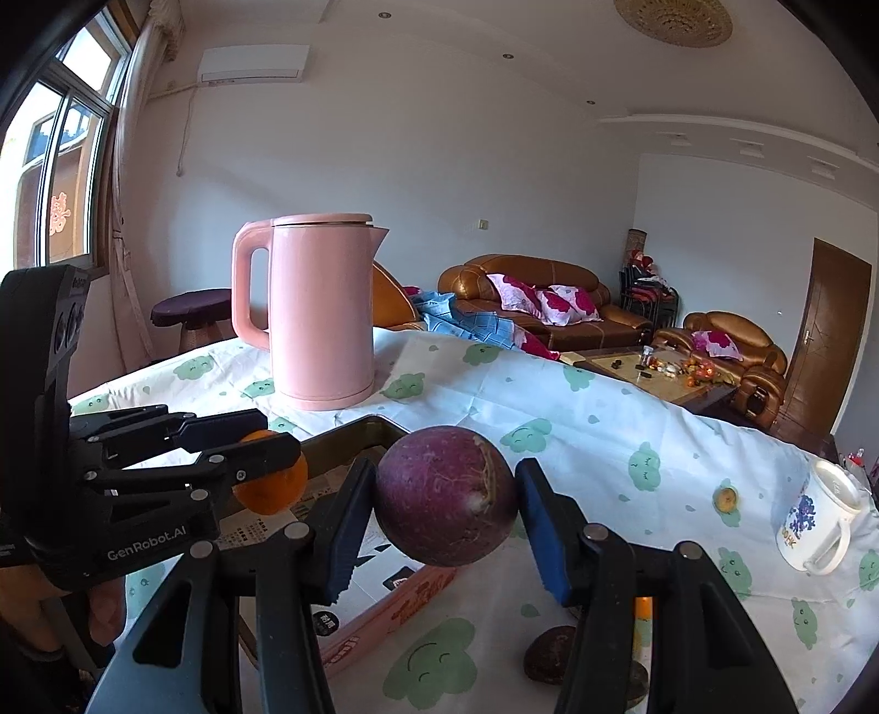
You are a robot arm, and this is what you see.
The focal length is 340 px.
- gripper aperture needed for the purple fruit seen at (447, 494)?
- Close to 4.6 centimetres.
- How far does the purple fruit seen at (447, 494) lie from the point of view of this shot?
- That's 9.3 centimetres.
